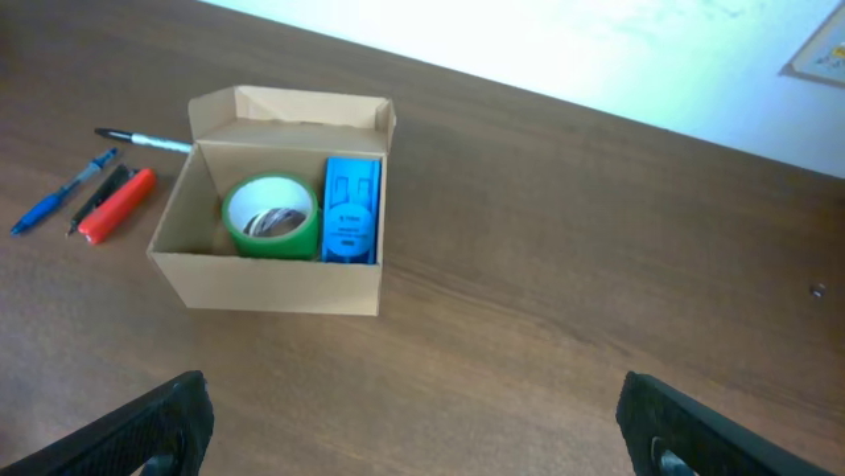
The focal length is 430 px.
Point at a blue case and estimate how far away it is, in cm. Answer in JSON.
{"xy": [353, 173], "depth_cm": 43.8}
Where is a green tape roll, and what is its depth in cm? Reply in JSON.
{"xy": [271, 196], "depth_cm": 44.1}
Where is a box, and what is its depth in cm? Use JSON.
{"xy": [266, 130], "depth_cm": 47.8}
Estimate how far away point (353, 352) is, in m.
0.420
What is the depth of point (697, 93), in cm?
63.8
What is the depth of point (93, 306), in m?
0.417
